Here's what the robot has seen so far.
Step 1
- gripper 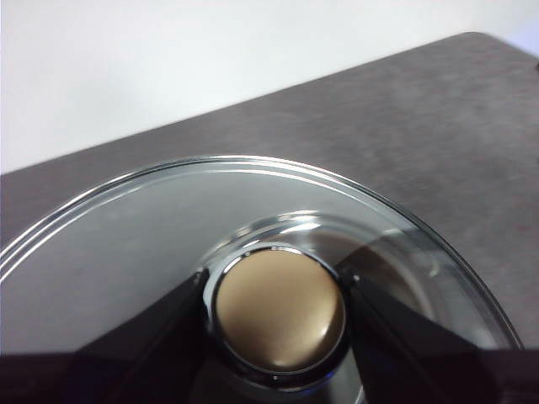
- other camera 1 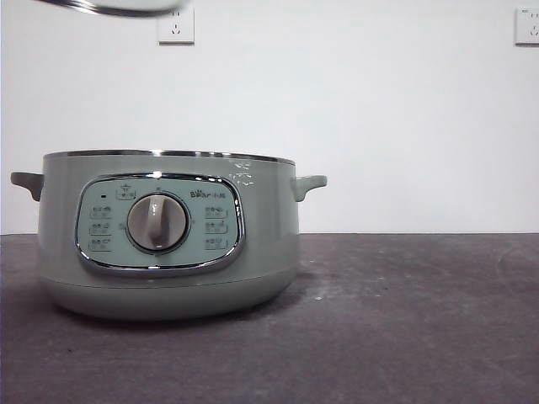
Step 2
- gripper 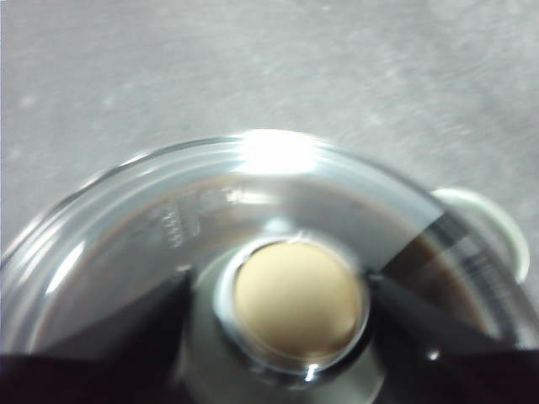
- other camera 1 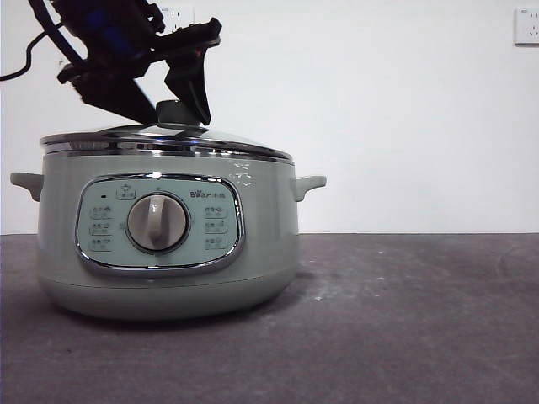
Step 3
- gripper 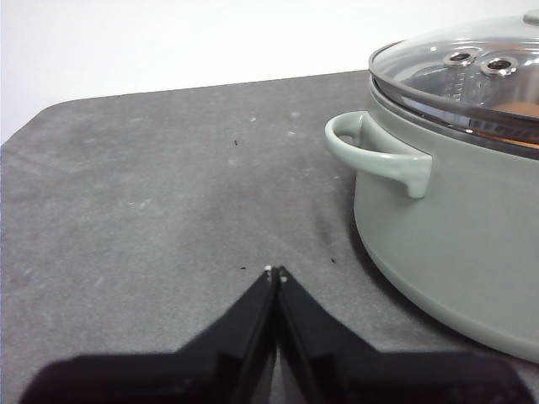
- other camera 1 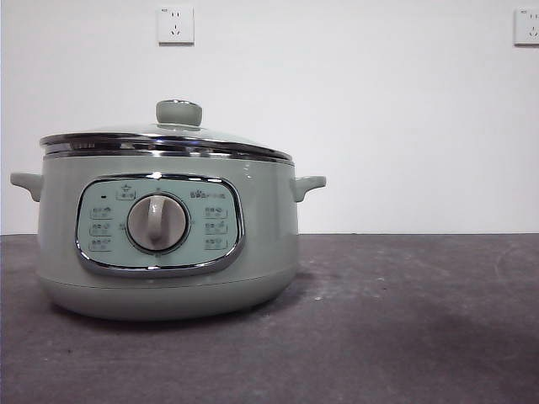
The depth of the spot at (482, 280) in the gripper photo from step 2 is 18.0 cm.
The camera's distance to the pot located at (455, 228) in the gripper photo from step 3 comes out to 19.3 cm.
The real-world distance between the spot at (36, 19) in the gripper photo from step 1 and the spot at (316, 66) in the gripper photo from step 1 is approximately 51.4 cm.
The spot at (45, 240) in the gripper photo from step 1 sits 16.2 cm from the camera.
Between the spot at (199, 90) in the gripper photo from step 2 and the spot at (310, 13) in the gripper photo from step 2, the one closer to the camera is the spot at (199, 90) in the gripper photo from step 2.
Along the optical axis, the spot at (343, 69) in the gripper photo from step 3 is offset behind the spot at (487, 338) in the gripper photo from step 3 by 53.8 cm.
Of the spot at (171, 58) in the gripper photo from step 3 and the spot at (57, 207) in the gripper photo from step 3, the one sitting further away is the spot at (171, 58) in the gripper photo from step 3.
